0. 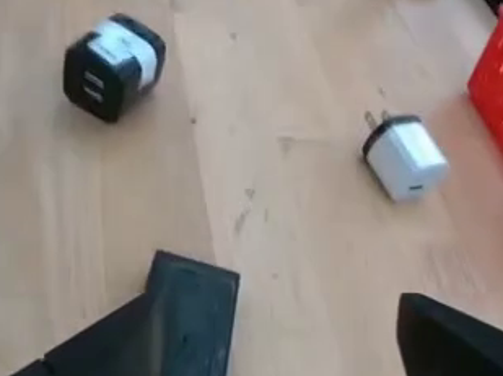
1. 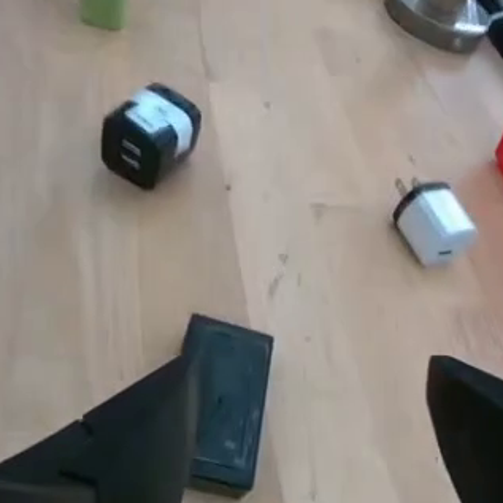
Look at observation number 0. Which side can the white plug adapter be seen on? right
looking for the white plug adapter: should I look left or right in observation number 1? right
